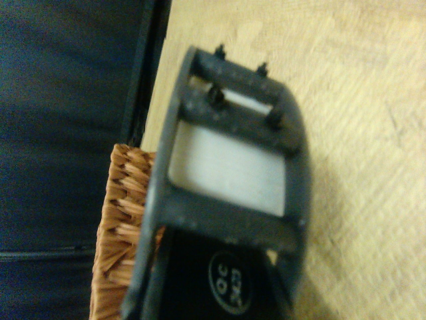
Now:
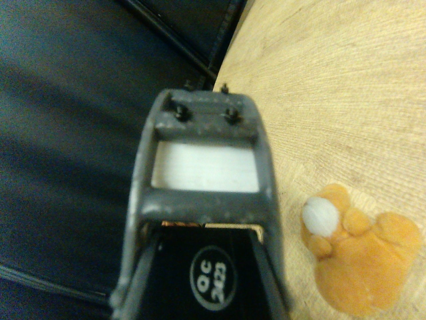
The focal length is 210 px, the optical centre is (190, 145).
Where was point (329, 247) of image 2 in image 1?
moved
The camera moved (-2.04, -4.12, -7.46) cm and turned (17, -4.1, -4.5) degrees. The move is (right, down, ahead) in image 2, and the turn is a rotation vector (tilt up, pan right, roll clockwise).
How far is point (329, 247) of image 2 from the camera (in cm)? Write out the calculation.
In image 1: it moved, so can't triangulate
Depth ~ 13.0 cm
